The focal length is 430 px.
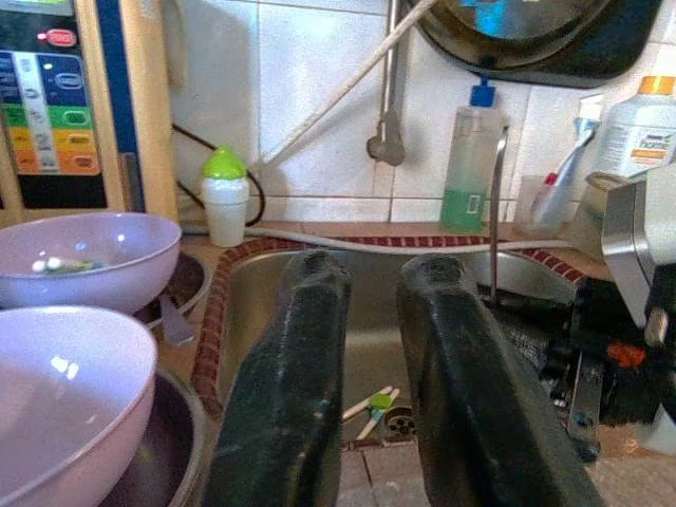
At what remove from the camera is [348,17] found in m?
0.536

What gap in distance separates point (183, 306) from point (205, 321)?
0.143ft

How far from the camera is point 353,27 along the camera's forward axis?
0.542 meters

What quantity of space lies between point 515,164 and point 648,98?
0.630 feet

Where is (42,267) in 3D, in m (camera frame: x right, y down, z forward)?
(-0.239, 0.012, 0.337)

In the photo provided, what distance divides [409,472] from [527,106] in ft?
1.907

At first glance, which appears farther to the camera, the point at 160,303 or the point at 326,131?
the point at 326,131

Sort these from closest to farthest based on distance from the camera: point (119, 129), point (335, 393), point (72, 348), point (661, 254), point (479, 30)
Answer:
point (335, 393)
point (661, 254)
point (72, 348)
point (119, 129)
point (479, 30)

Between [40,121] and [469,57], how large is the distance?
0.491 metres

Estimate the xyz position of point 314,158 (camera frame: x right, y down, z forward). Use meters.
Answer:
(-0.036, -0.130, 0.591)

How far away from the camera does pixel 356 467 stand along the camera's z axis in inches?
8.99

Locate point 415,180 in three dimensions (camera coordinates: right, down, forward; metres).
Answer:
(0.113, -0.108, 0.633)

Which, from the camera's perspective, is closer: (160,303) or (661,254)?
(661,254)

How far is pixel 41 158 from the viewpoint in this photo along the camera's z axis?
1.223ft

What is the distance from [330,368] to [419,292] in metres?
0.028

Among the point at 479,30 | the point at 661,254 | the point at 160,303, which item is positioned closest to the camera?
the point at 661,254

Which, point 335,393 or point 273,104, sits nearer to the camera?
point 335,393

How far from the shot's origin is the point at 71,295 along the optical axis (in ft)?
0.905

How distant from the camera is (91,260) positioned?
14.37 inches

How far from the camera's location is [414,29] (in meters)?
0.555

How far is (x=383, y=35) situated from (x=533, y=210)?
32.3 centimetres

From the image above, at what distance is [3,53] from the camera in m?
0.341

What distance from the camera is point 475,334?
6.7 cm
